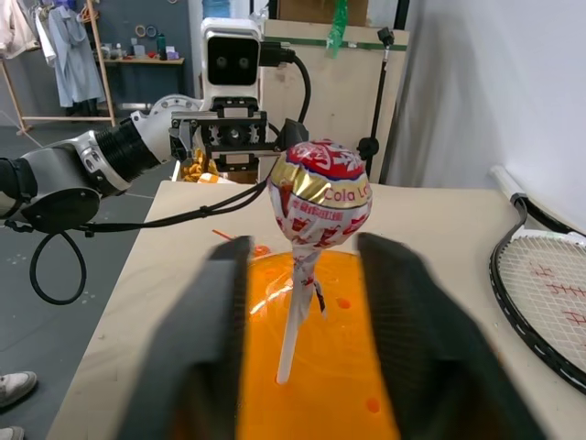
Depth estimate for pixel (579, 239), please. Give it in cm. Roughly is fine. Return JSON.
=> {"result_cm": 63}
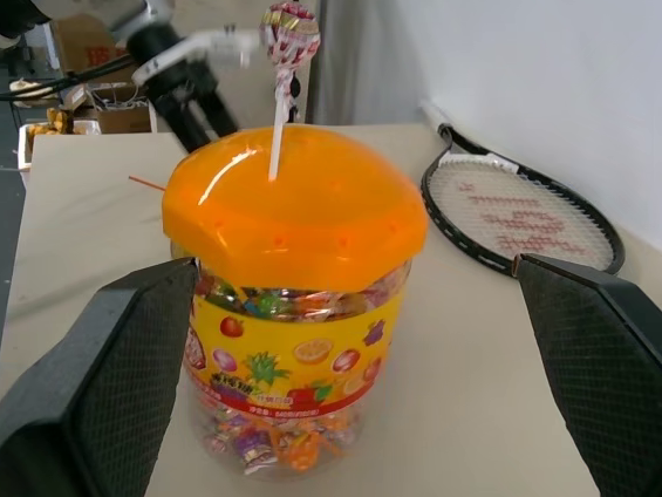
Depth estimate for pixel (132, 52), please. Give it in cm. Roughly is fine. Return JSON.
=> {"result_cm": 37}
